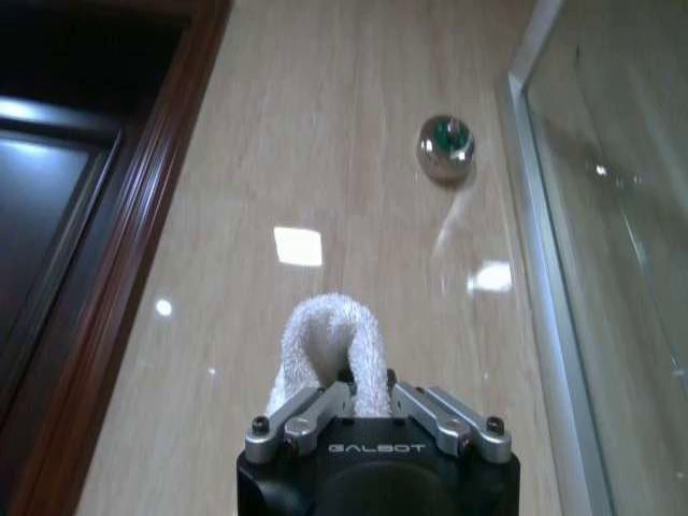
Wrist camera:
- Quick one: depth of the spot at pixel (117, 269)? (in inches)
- Approximately 16.9 in.
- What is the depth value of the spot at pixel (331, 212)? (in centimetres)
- 49.9 cm, roughly.
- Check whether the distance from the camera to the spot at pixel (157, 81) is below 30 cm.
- No
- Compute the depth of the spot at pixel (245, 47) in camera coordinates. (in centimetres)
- Looks like 62.6 cm.
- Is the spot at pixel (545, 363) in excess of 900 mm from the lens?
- No
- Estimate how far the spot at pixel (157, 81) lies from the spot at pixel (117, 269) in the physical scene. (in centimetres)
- roughly 37.9 cm
